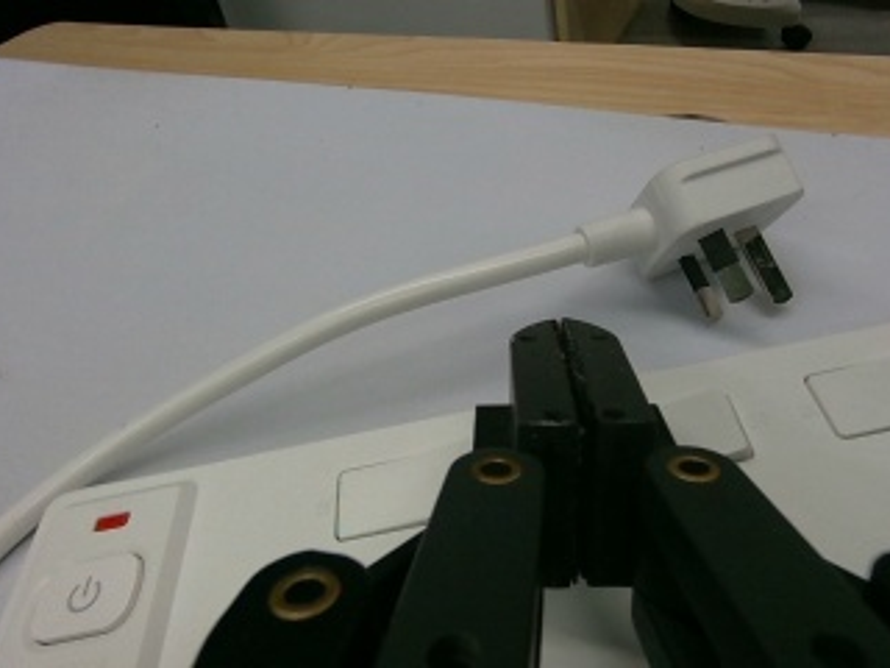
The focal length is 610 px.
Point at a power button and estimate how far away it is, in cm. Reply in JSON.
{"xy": [84, 605], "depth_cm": 10.2}
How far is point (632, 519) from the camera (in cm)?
7.5
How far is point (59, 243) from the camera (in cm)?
23.1
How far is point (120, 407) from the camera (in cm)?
16.8
